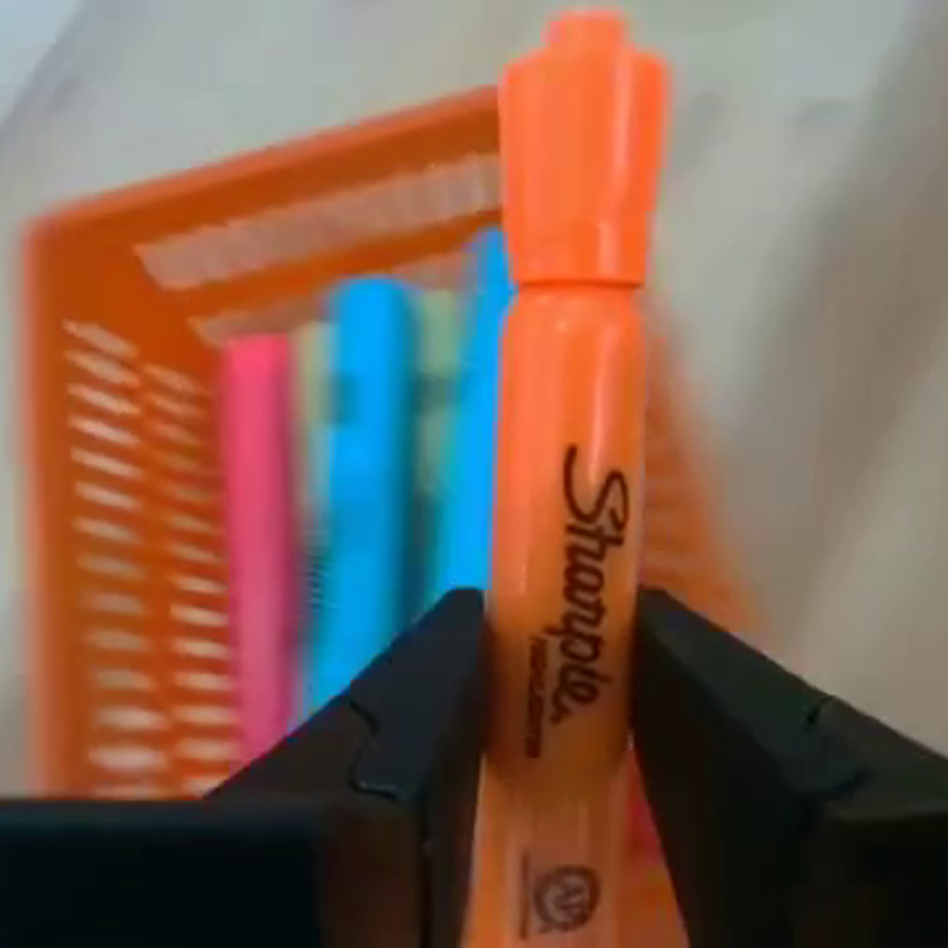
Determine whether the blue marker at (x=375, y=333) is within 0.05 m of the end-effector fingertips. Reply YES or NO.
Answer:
NO
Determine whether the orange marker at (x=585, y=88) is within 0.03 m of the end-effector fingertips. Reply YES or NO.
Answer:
NO
